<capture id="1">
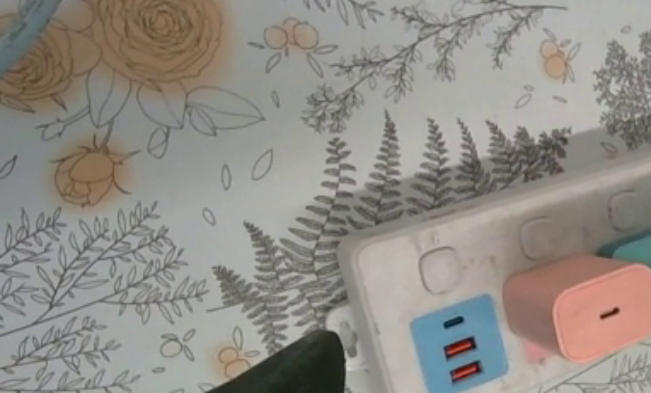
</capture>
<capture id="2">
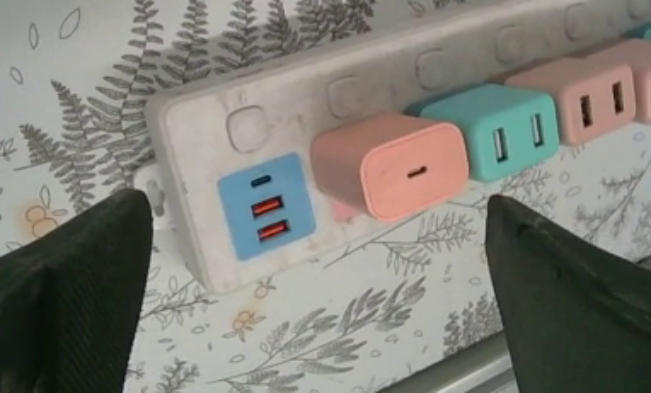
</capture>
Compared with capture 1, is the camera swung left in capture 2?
no

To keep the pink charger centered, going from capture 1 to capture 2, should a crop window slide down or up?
up

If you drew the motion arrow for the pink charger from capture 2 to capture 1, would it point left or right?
right

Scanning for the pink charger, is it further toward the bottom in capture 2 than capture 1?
no

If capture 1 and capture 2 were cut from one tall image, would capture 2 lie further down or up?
down

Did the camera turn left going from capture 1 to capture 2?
no

